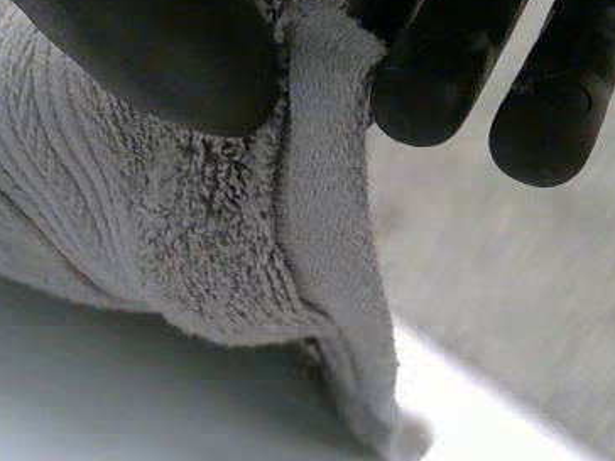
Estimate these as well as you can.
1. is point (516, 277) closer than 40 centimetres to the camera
No
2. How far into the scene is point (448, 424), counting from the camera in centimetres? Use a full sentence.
From the viewpoint of this photo, point (448, 424) is 44.3 centimetres away.
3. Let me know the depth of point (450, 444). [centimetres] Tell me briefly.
The distance between the lens and point (450, 444) is 42.0 centimetres.
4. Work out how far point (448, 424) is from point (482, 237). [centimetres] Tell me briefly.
Straight-line distance, point (448, 424) to point (482, 237): 15.9 centimetres.
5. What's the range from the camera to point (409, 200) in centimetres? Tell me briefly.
The camera's distance to point (409, 200) comes out to 55.6 centimetres.
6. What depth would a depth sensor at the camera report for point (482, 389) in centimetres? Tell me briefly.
The camera's distance to point (482, 389) comes out to 51.8 centimetres.
